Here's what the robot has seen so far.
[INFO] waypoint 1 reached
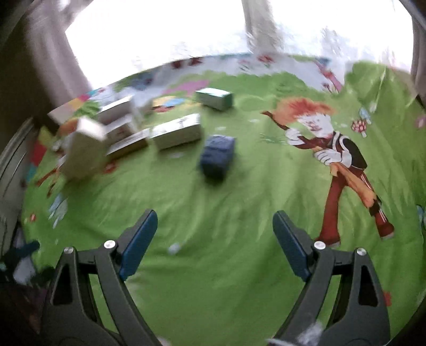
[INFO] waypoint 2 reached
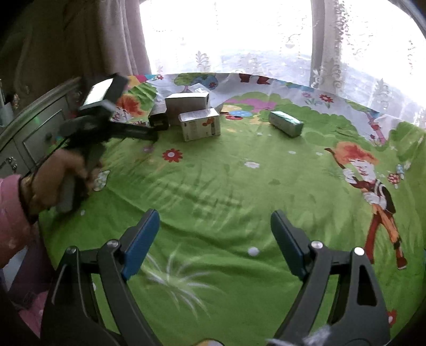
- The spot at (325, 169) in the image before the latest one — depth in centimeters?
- It's roughly 15.3 centimeters from the lens.
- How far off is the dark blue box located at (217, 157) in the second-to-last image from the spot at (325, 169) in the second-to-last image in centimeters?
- ~12.2 centimeters
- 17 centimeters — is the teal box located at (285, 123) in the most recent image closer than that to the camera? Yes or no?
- No.
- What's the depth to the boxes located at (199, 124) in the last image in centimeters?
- Around 27.9 centimeters.
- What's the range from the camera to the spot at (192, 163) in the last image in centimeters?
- 24.3 centimeters from the camera.
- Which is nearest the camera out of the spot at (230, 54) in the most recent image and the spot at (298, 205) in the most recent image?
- The spot at (298, 205) in the most recent image, by the look of it.
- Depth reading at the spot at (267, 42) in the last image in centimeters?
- Around 39.3 centimeters.
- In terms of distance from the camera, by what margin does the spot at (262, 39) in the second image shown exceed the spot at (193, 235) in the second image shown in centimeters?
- Approximately 23.6 centimeters.
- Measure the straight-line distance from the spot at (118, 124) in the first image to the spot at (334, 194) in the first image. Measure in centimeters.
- About 33.1 centimeters, straight-line.
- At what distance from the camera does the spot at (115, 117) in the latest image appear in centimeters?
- The spot at (115, 117) in the latest image sits about 40.0 centimeters away.
